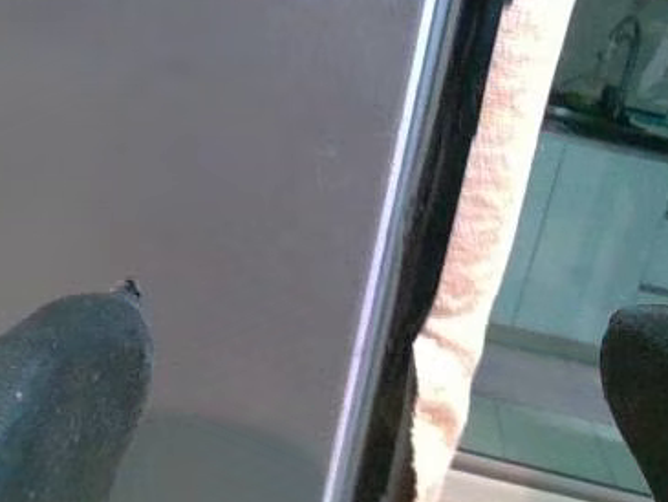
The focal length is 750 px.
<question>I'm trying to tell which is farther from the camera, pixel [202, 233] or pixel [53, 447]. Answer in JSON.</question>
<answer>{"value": "pixel [202, 233]"}</answer>
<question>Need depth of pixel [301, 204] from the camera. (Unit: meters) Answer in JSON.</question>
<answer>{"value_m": 0.263}</answer>
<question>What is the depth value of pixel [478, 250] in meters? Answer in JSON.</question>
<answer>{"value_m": 0.268}</answer>
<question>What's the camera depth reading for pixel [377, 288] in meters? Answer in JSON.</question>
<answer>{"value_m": 0.271}</answer>
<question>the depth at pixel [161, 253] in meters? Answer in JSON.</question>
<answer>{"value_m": 0.276}</answer>
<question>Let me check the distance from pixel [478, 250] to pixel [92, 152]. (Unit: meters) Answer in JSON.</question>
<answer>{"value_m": 0.142}</answer>
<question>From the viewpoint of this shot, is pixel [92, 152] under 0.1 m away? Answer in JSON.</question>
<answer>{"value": false}</answer>
